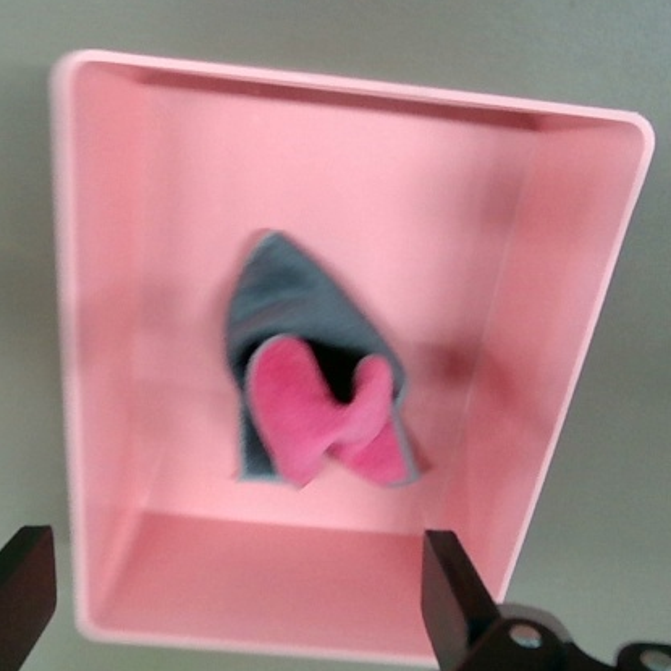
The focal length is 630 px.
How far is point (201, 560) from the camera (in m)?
0.421
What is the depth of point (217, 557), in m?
0.425
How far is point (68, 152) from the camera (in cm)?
25.7
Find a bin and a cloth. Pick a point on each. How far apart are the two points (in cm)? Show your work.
Bin: pixel (96, 330), depth ≈ 32.0 cm
Cloth: pixel (316, 395), depth ≈ 33.0 cm
Difference in the image plane ≈ 11.8 cm
Depth difference = 33.0 - 32.0 = 1.0 cm
Distance = sqrt(difference in the image plane^2 + depth difference^2) = sqrt(11.8^2 + 1.0^2) = 11.8 cm
